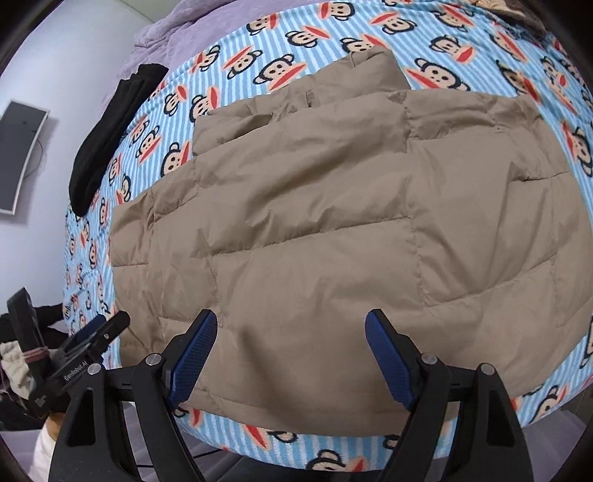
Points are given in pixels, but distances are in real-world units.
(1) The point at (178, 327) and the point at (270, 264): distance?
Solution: roughly 12.5 centimetres
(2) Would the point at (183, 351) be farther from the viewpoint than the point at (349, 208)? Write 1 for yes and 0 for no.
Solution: 0
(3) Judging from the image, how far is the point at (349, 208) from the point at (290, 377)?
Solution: roughly 11.5 centimetres
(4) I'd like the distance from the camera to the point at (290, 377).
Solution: roughly 13.4 centimetres
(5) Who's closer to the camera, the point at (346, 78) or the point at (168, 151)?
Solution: the point at (346, 78)
